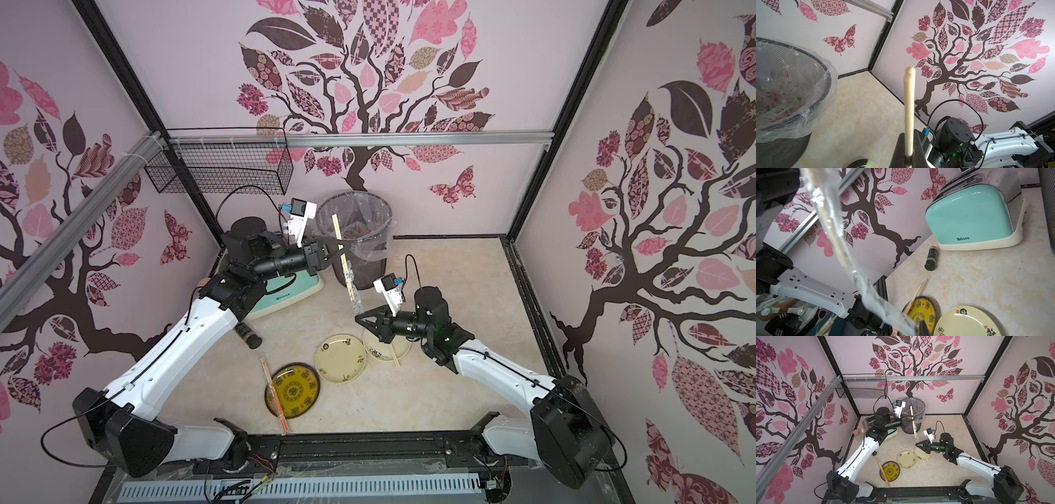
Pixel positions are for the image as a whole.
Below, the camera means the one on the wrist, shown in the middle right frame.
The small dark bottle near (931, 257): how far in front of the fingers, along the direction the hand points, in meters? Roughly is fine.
Something like 0.39 m.

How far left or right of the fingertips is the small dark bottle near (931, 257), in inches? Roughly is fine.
Something like 2 in to the right.

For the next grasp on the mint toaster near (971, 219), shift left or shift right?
Pretty sure it's right.

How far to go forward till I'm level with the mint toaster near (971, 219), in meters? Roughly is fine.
0.29 m along the approach axis.

